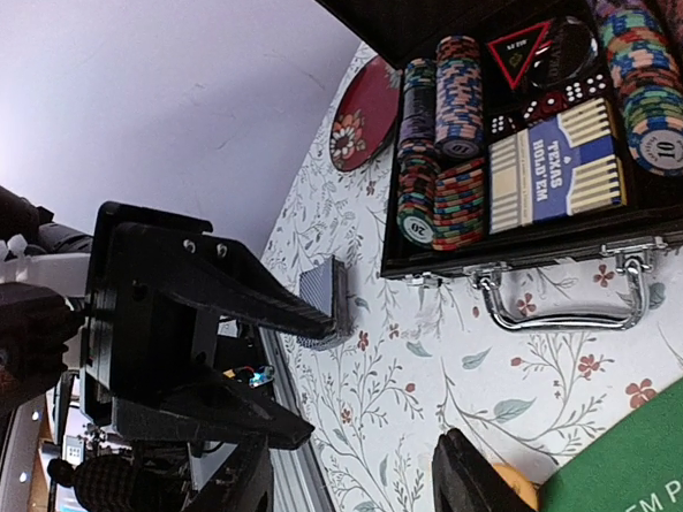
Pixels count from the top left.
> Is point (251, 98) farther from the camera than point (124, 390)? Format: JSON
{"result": true}
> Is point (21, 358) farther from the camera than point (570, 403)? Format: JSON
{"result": false}
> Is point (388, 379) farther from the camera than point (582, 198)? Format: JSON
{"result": true}
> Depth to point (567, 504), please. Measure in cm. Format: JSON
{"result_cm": 15.9}
